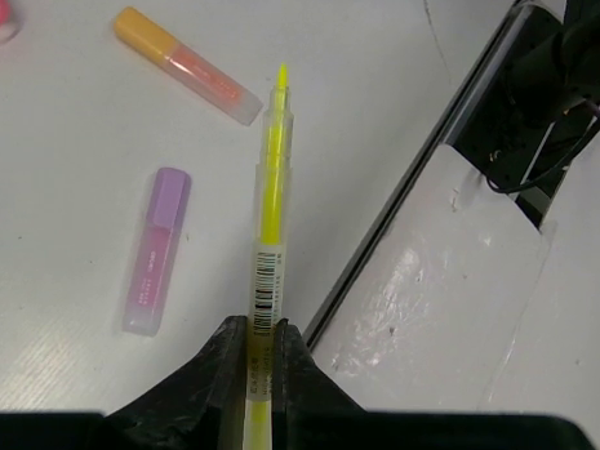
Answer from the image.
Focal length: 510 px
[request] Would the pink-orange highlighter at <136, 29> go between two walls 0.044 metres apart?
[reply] yes
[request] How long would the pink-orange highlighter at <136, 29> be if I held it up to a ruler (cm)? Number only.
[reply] 11.7
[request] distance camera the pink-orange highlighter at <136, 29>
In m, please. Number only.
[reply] 0.356
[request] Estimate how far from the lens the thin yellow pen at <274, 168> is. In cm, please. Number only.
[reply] 13.2
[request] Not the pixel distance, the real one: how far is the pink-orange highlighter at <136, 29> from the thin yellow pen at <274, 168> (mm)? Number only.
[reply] 286
